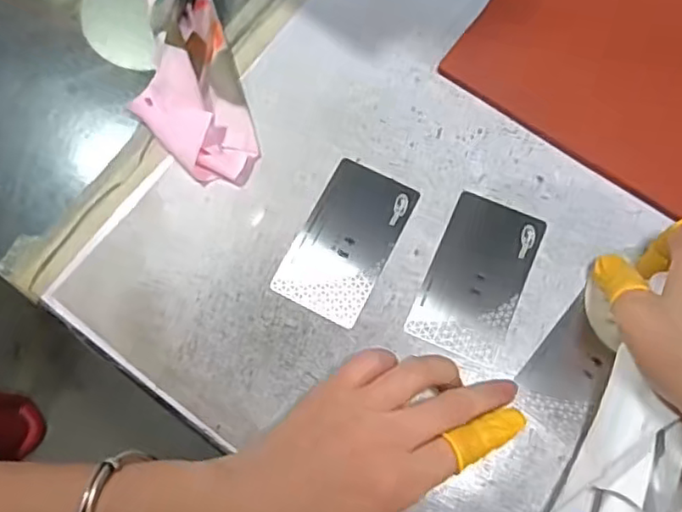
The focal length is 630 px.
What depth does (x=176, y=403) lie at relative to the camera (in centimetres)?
32.8

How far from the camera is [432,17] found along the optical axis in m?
0.393

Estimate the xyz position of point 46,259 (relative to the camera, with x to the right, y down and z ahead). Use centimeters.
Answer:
(-16.7, 0.2, 35.5)

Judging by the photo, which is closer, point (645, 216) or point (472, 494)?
point (472, 494)

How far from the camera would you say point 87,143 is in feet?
1.226

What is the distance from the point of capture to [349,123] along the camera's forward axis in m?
0.369

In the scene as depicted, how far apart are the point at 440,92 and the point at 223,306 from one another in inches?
7.06

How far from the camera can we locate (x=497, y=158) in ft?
1.184

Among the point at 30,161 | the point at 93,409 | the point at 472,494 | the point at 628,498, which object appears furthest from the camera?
the point at 93,409

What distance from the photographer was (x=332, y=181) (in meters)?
0.361

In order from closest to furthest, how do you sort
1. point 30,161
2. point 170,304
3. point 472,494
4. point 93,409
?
point 472,494 < point 170,304 < point 30,161 < point 93,409

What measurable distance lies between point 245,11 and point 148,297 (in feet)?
0.625

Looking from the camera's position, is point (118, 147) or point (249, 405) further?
point (118, 147)

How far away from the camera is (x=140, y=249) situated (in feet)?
1.166

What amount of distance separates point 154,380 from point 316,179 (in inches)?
5.58

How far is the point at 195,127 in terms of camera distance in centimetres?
36.3

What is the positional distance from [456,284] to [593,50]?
0.561 ft

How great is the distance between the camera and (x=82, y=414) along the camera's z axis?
1160mm

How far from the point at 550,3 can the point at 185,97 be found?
0.742ft

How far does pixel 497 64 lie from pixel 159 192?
0.218 m

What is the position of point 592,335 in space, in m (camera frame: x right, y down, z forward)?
(0.132, 0.042, 0.329)

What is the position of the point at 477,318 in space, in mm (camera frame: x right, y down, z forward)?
(73, 33, 335)

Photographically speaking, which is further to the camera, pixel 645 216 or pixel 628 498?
pixel 645 216
